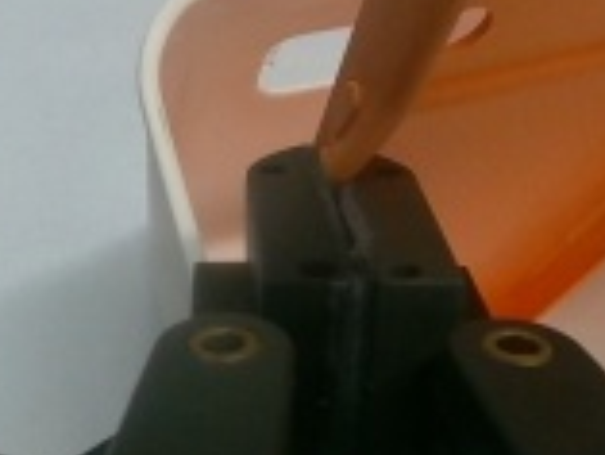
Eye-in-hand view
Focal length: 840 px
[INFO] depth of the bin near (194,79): 152 millimetres
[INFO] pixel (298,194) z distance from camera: 108 millimetres
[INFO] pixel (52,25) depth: 227 millimetres
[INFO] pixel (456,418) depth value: 78 millimetres
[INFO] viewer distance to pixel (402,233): 97 millimetres
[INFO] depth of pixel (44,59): 223 millimetres
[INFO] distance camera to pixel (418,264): 91 millimetres
